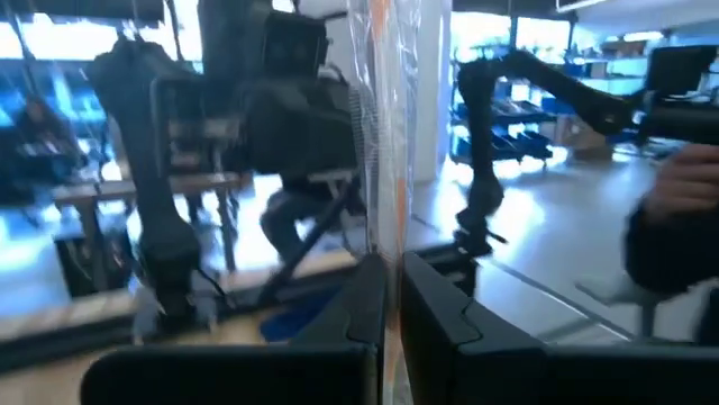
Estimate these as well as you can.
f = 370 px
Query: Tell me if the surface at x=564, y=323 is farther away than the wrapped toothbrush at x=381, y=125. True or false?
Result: True
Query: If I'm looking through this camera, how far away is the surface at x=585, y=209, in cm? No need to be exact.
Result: 364 centimeters
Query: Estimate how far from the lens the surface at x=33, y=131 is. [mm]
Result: 3254 millimeters
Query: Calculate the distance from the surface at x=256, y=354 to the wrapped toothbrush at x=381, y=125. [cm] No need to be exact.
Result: 7 centimeters
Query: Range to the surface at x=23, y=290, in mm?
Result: 2395 millimeters
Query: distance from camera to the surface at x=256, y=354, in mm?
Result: 34 millimeters
